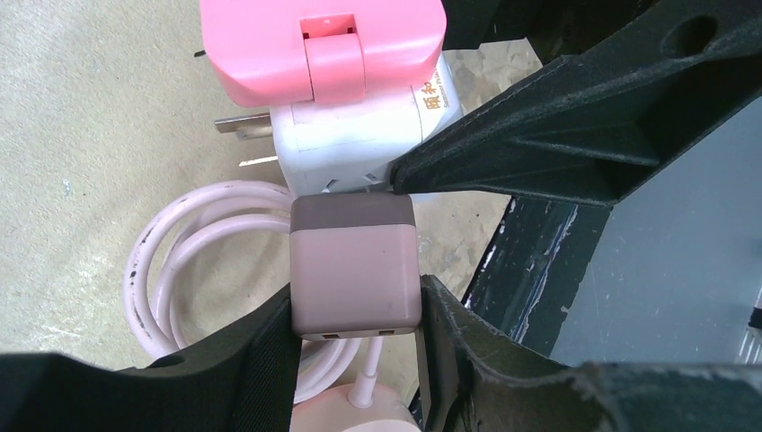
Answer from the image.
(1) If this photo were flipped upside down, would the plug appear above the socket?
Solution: yes
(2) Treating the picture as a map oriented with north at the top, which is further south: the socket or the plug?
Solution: the plug
